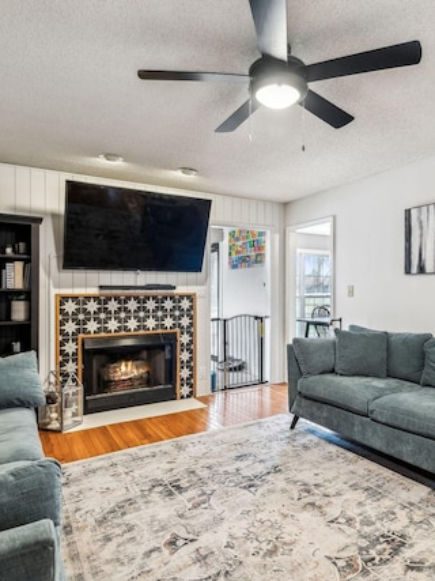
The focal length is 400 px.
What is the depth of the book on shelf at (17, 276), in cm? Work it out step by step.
Edges: (1, 274), (30, 274)
Actual span ≈ 26.0 cm
Apparent span = 30 - 1 = 29 px
Depth = focal length · actual span / apparent span = 400 · 26.0 / 29 = 358.6 cm
